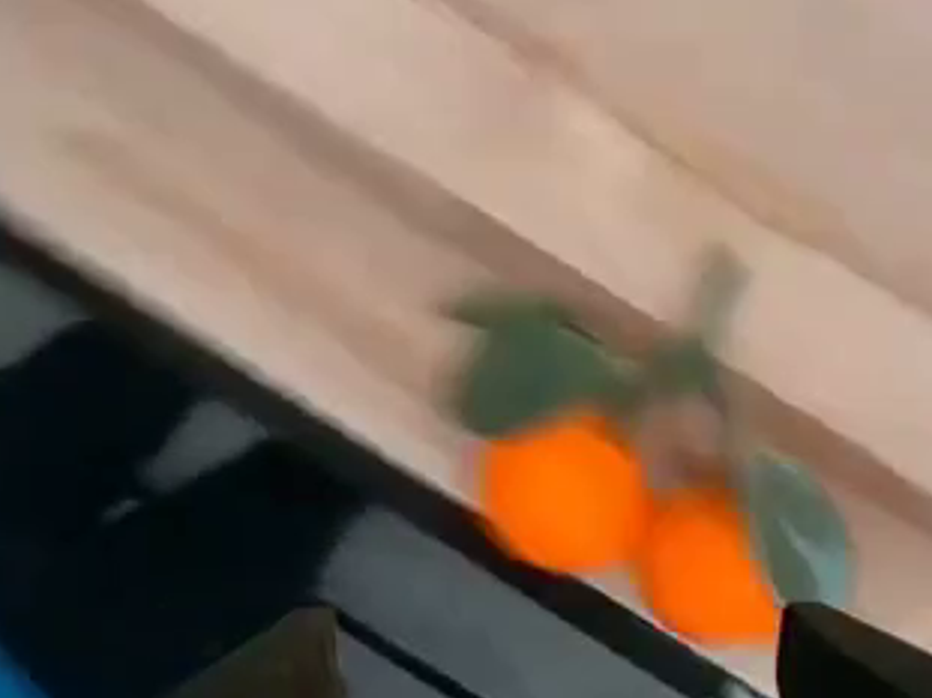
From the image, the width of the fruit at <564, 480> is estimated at 43 millimetres.
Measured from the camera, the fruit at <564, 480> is 244 millimetres away.
